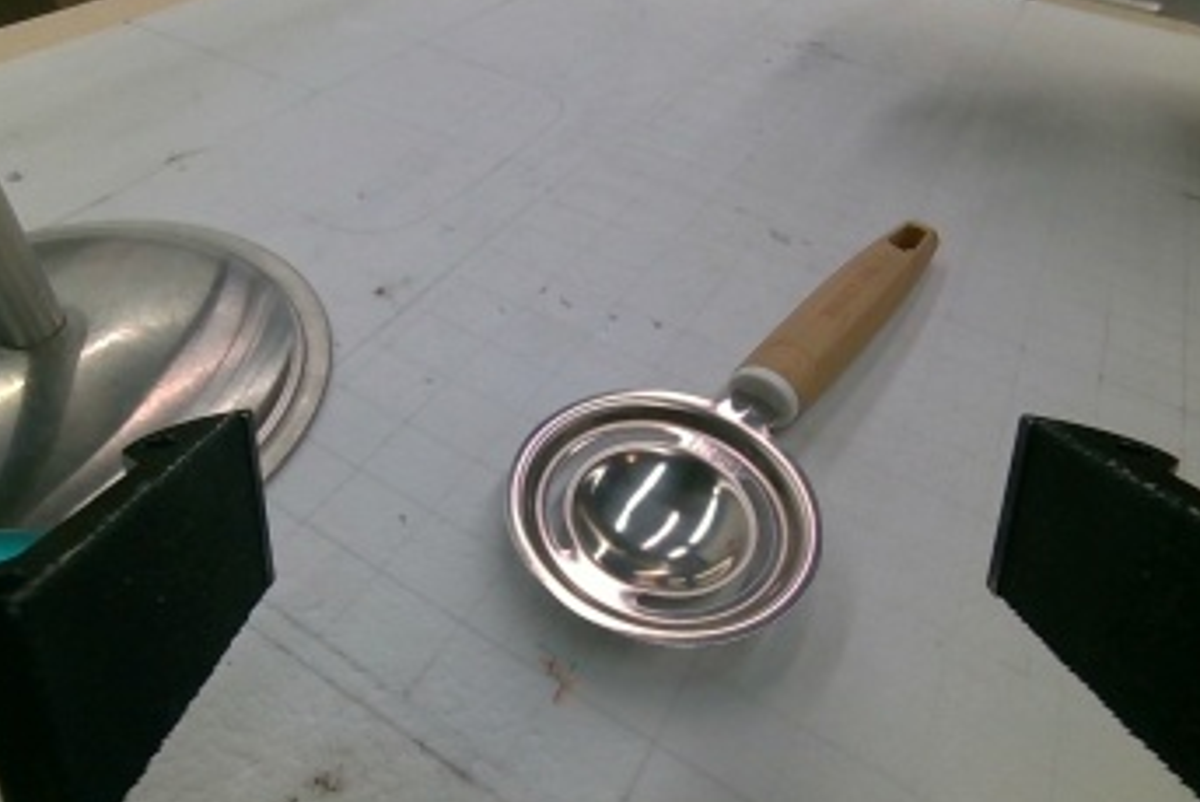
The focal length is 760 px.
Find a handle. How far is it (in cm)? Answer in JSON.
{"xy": [813, 344], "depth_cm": 21.0}
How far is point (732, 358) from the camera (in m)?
0.233
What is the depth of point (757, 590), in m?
0.165
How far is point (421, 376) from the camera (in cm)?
21.8
